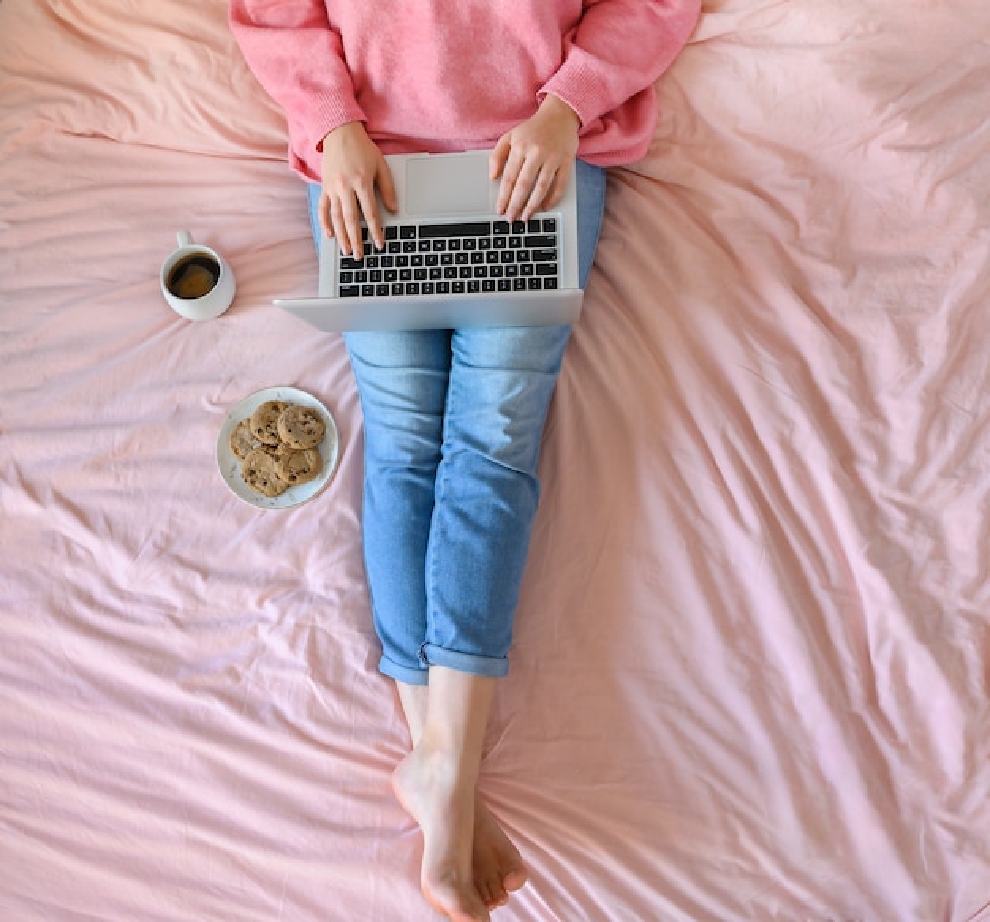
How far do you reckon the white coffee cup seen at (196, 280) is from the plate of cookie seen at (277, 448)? 0.9 ft
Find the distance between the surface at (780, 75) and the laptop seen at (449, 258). 1.8 ft
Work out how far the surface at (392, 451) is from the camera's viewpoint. 5.1 ft
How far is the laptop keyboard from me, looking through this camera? 4.8 ft
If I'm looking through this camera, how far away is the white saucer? 5.4 ft
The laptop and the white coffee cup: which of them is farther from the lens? The white coffee cup
